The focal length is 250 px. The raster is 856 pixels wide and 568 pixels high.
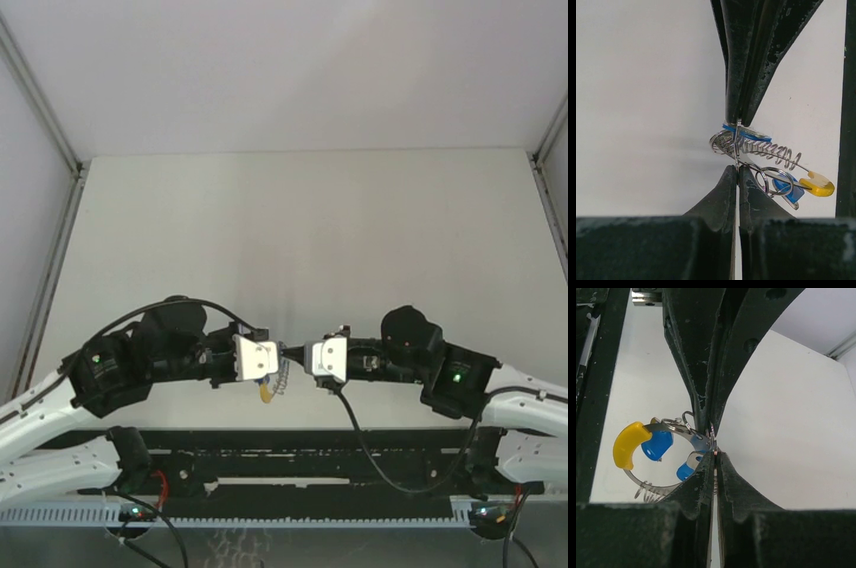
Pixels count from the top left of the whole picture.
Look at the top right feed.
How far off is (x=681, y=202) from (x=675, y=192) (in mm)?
19

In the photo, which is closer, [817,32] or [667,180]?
[817,32]

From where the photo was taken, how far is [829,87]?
32.5 centimetres

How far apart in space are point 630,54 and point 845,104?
0.399 metres

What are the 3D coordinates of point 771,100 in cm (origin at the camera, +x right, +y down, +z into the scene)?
(8.2, -5.7, 36.0)

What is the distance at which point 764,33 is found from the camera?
8.9 cm

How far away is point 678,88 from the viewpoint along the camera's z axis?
438 mm

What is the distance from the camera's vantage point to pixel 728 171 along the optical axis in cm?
13.3

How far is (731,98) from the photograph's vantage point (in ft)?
0.367

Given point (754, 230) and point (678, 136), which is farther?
point (678, 136)

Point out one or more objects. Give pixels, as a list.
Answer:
- keyring [767,153]

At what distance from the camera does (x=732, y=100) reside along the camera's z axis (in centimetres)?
11.2

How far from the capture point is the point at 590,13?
56.7cm

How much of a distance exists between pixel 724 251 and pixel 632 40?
52.4 cm

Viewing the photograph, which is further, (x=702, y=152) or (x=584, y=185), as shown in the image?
(x=584, y=185)

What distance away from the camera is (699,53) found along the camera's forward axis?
1.401 feet

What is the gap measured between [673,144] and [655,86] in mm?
115

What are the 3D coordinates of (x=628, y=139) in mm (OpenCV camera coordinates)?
(-158, 0, 477)
